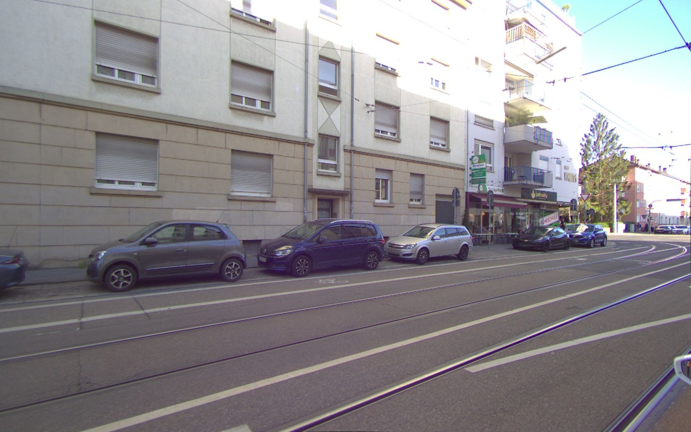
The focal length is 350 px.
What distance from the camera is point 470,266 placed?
11893mm

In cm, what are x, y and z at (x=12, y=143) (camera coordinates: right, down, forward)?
(-902, -195, 952)

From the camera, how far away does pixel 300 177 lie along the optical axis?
14905 mm

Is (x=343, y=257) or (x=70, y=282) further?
(x=343, y=257)

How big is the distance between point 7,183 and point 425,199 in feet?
55.8

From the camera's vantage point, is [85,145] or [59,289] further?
[85,145]

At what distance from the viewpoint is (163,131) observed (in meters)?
11.7

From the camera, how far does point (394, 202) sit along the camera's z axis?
18.4 meters

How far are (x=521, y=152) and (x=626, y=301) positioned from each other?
2348 cm

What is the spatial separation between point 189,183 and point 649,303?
501 inches

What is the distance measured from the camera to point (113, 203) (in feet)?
35.9

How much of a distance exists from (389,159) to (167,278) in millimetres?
11990

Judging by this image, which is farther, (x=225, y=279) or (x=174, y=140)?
(x=174, y=140)

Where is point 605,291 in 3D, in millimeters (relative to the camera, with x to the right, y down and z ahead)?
(5633, 1525, 7764)

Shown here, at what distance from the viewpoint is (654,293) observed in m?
7.49

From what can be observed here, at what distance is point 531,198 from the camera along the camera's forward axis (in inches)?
1087

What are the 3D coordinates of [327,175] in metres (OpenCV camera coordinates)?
(-0.92, -1.83, 15.82)

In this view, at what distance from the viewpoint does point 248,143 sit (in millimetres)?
13532

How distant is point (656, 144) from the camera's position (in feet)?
63.0

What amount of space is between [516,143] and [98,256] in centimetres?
2562

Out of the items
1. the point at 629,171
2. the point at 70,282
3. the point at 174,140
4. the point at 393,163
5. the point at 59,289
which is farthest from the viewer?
the point at 629,171

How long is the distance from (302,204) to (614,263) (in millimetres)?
12139

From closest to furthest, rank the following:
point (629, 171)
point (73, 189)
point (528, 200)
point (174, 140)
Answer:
1. point (73, 189)
2. point (174, 140)
3. point (528, 200)
4. point (629, 171)
